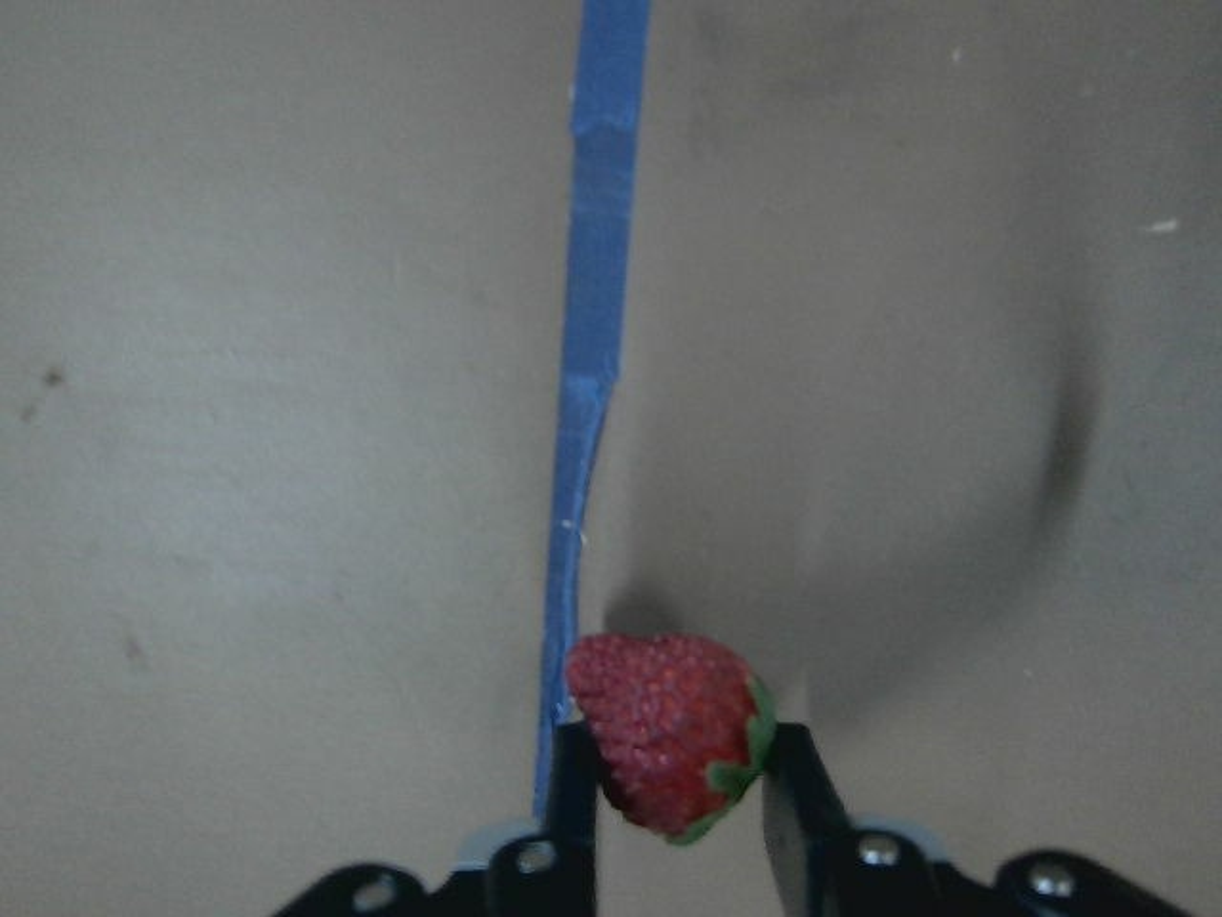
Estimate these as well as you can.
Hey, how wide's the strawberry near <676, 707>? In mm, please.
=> Around 29 mm
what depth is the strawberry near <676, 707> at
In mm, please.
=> Around 139 mm
